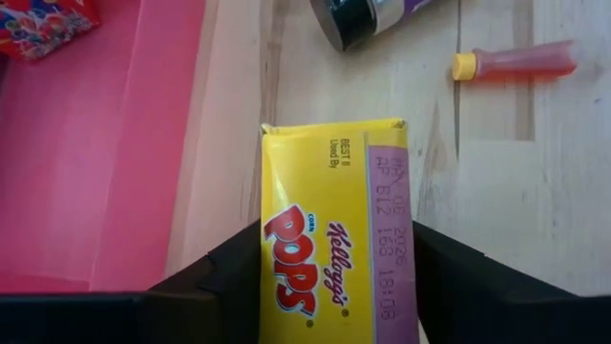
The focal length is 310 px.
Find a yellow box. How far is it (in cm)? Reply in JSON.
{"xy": [338, 286], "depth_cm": 7.2}
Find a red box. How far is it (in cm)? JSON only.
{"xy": [41, 23], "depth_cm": 22.5}
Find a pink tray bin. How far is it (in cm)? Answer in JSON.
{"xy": [94, 103], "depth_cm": 24.1}
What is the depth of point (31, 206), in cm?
23.5
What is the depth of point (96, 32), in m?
0.249
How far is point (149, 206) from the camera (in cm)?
18.6
